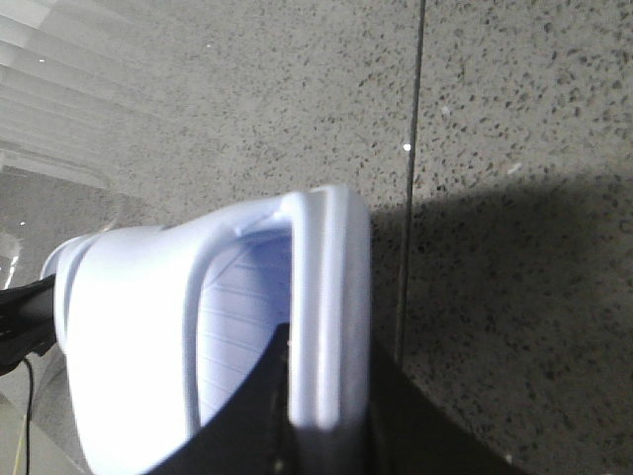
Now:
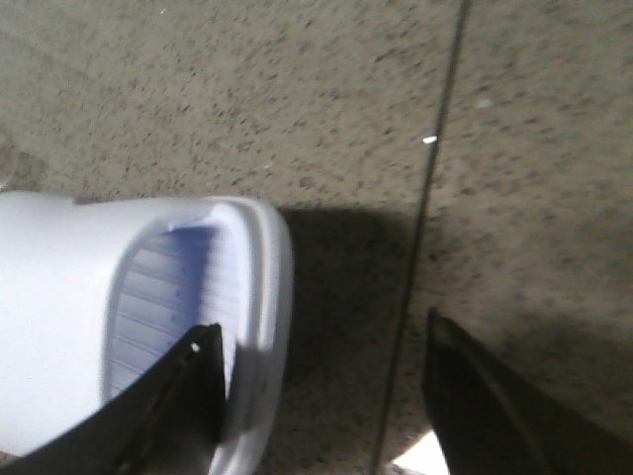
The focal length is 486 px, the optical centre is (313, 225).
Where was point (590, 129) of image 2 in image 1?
[530, 120]
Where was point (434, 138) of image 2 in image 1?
[411, 145]
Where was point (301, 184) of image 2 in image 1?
hidden
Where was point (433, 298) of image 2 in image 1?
[425, 284]
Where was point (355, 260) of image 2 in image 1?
hidden
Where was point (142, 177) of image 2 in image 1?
[199, 212]
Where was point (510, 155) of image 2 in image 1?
[470, 152]
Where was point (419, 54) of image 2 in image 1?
[393, 74]
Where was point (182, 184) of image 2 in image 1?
hidden
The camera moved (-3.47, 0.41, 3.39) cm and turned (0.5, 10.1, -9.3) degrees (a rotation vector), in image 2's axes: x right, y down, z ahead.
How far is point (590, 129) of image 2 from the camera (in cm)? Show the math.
In image 1: (530, 120)
Lens distortion: small
Corrected for the turn = (530, 120) rotated by (-0.5, -10.1, 9.3) degrees = (446, 158)
Disparity in x = 446 - 590 = -144 px
Pixels from centre = 446 - 313 = 133 px
Depth = (focal length * move right - pixels from centre * move ahead) / disparity = (486 * (-3.47) - 133 * 3.39) / (-144) = (-1686.42 - 450.87) / (-144) = -2137.29 / (-144) = 14.8 cm
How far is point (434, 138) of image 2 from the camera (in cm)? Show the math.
In image 1: (411, 145)
Lens distortion: small
Corrected for the turn = (411, 145) rotated by (-0.5, -10.1, 9.3) degrees = (335, 161)
Disparity in x = 335 - 434 = -99 px
Pixels from centre = 335 - 313 = 22 px
Depth = (focal length * move right - pixels from centre * move ahead) / disparity = (486 * (-3.47) - 22 * 3.39) / (-99) = (-1686.42 - 74.58) / (-99) = -1761 / (-99) = 17.8 cm
